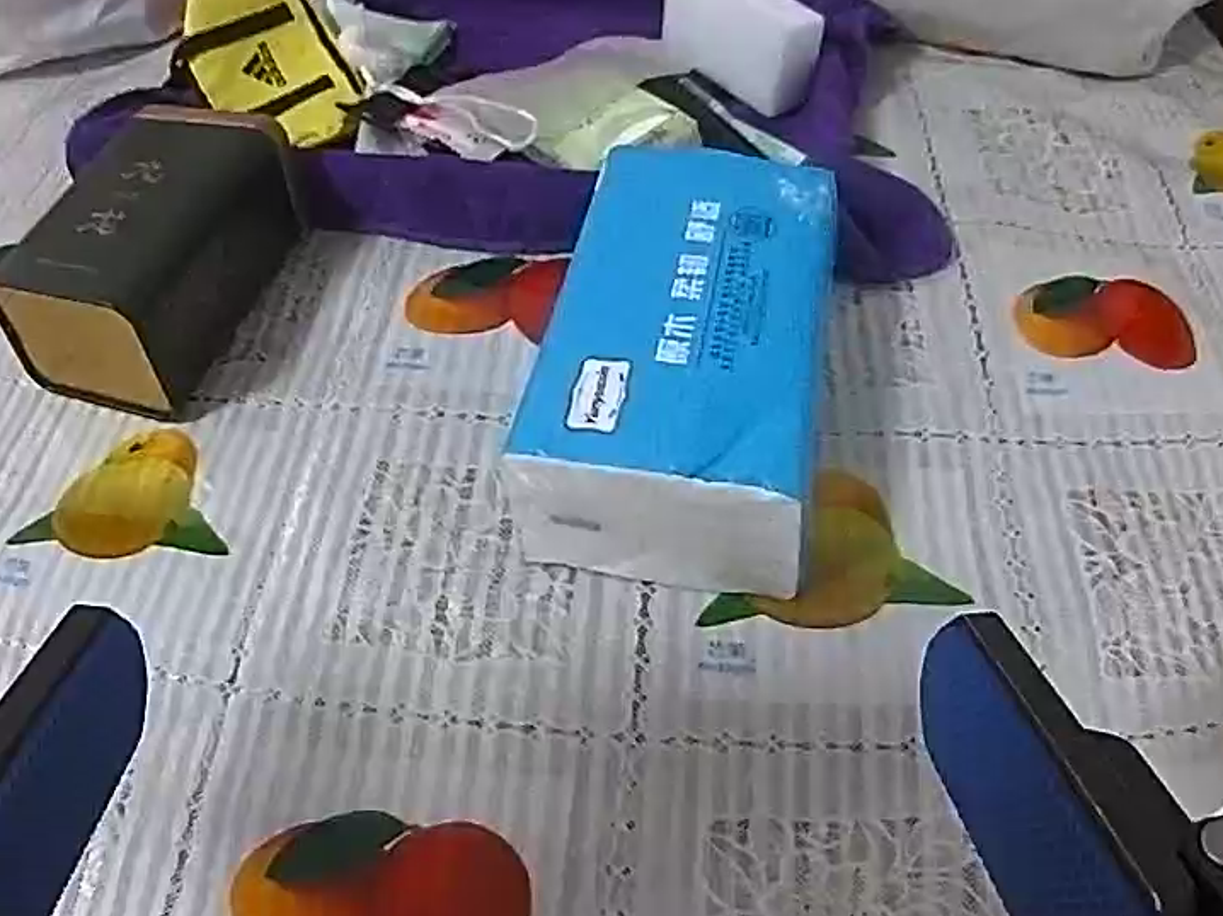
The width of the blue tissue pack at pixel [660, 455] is 8.4 centimeters.
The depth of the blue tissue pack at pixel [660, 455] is 28.9 centimeters.
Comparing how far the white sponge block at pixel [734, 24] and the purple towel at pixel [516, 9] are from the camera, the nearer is the white sponge block.
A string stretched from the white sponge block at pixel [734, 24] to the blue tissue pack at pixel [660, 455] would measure 26.8 centimeters.
